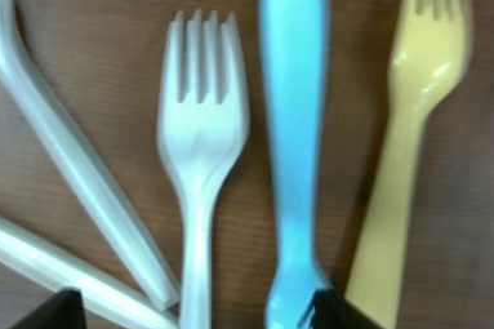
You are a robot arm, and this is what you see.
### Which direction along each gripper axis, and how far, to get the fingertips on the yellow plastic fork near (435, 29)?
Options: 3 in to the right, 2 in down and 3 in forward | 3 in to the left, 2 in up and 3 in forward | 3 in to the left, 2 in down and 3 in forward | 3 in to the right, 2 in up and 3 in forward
3 in to the right, 2 in up and 3 in forward

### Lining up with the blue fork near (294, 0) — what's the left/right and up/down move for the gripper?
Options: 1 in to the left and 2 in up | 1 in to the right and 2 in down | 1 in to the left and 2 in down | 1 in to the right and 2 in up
1 in to the right and 2 in up

